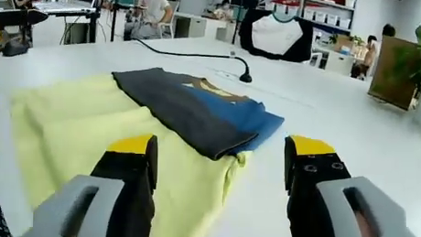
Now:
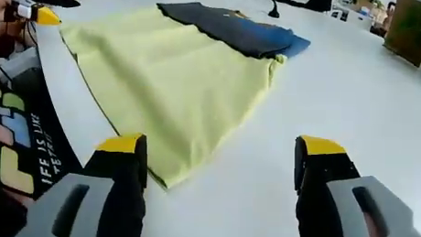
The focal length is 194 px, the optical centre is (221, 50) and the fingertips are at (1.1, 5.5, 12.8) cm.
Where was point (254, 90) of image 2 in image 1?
[200, 215]
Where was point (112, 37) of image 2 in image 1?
[53, 125]
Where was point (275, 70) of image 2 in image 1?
[233, 176]
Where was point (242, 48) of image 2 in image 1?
[198, 144]
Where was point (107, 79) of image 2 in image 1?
[43, 185]
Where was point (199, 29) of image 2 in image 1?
[153, 114]
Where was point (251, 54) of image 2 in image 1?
[206, 154]
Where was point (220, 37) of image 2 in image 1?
[174, 127]
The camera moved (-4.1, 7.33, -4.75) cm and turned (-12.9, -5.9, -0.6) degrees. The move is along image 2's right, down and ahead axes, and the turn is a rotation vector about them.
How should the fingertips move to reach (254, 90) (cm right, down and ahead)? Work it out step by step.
Same point in image 1: (200, 215)
Lens distortion: too large to triangulate
Depth by eye ≈ 21.0 cm
Right of the camera = (x - centre x) · depth / focal length = (254 - 221) · 21.0 / 194 = 3.6 cm
Down from the camera = (y - centre y) · depth / focal length = (90 - 50) · 21.0 / 194 = 4.3 cm
From the fingertips = (right, down, depth) - fingertips = (3.6, 4.3, 21.0) - (1.1, 5.5, 12.8) = (2.5, -1.2, 8.2) cm
If I closed now, would that point be between the fingertips? no
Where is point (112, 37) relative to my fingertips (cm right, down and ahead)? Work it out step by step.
Same point in image 1: (53, 125)
Lens distortion: too large to triangulate
Depth by eye ≈ 24.0 cm
Right of the camera ≈ -15.3 cm
Down from the camera ≈ -1.8 cm
From the fingertips = (right, down, depth) - fingertips = (-15.3, -1.8, 24.0) - (1.1, 5.5, 12.8) = (-16.4, -7.3, 11.2) cm
If I closed now, would that point be between the fingertips? no
